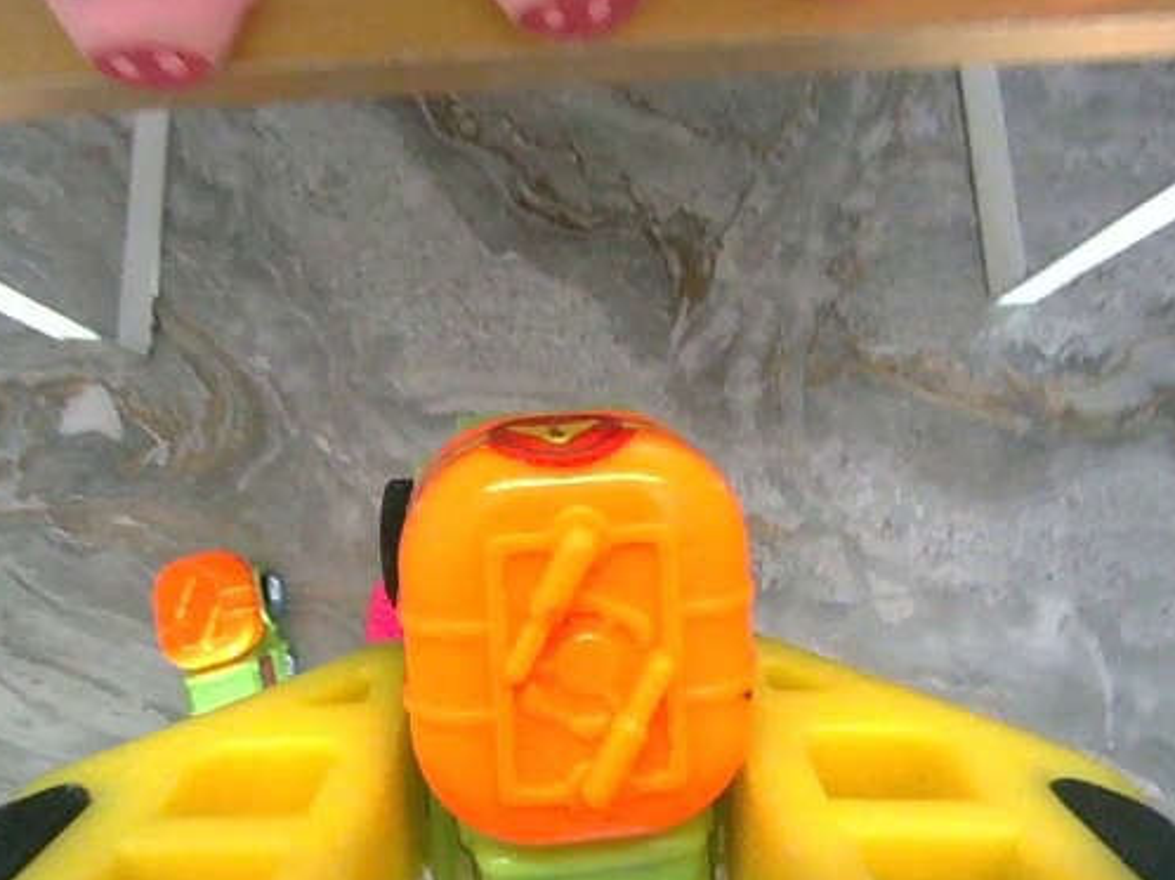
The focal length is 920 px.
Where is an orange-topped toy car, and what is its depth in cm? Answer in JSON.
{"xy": [215, 605], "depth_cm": 24.6}
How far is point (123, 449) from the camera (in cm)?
29.4
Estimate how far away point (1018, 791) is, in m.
0.061
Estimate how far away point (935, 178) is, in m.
0.302
